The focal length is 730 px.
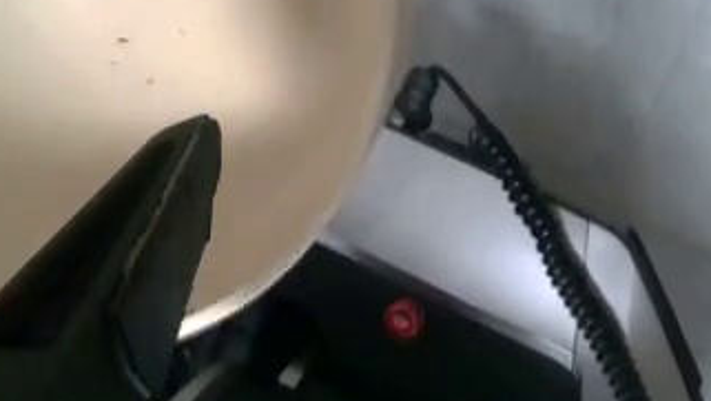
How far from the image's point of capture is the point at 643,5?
2.172ft

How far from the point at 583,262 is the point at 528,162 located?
9.77 inches

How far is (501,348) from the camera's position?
504mm

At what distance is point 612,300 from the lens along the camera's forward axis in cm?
47.1

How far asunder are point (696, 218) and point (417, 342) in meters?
0.32

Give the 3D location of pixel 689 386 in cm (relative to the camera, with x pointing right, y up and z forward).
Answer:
(22.4, -12.5, 47.1)

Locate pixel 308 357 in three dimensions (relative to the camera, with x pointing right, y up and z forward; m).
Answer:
(-0.034, -0.119, 0.572)

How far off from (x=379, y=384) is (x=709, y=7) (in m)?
0.46

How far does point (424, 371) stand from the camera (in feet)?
1.73

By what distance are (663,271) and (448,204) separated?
295 mm

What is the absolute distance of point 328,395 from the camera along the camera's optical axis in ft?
1.87

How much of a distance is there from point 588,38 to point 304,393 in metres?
0.42

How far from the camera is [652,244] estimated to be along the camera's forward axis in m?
0.68

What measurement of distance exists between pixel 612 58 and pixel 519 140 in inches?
4.76

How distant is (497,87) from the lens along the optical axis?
28.05 inches

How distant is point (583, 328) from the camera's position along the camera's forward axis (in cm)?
46.7

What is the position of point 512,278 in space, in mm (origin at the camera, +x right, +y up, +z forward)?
(108, -53, 491)

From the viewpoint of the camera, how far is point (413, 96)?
53.3cm
